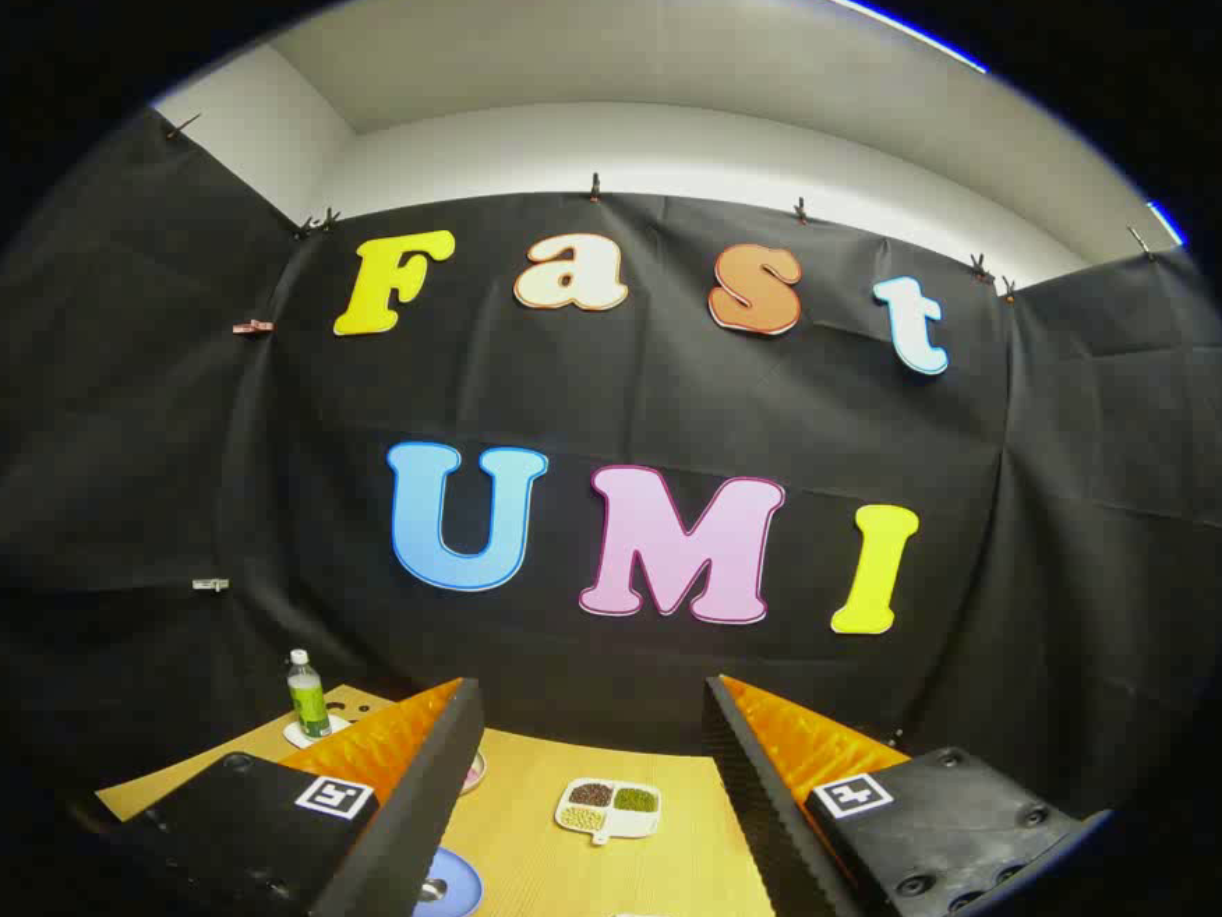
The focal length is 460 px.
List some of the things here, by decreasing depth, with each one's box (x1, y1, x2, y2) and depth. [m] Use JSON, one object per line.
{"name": "blue letter", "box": [388, 442, 548, 592], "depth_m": 0.901}
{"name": "yellow letter", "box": [333, 230, 455, 336], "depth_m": 0.885}
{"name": "pink letter", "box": [580, 466, 785, 624], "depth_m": 0.862}
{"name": "yellow letter", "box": [515, 233, 628, 311], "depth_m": 0.856}
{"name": "orange letter", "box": [709, 244, 802, 335], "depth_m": 0.820}
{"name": "yellow letter", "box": [831, 505, 918, 634], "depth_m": 0.815}
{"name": "blue letter", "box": [873, 276, 949, 375], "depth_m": 0.770}
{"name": "green bottle", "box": [287, 649, 331, 738], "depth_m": 0.621}
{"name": "white divided tray", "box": [554, 777, 663, 846], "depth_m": 0.531}

